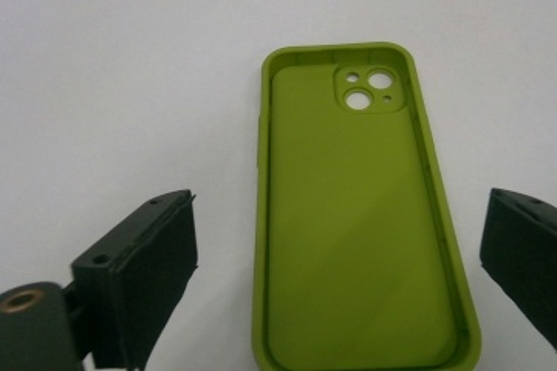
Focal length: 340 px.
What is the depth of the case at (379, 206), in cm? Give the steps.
Physical size ≈ 7.7 cm
Endpoints: (257, 206), (447, 206)
Size in pixels = 447 - 257 = 190 px
Distance = focal length · physical size / size in pixels = 340 · 7.7 / 190 = 13.8 cm
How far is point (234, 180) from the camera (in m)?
0.154
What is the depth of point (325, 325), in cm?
12.3
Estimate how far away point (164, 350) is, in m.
0.123
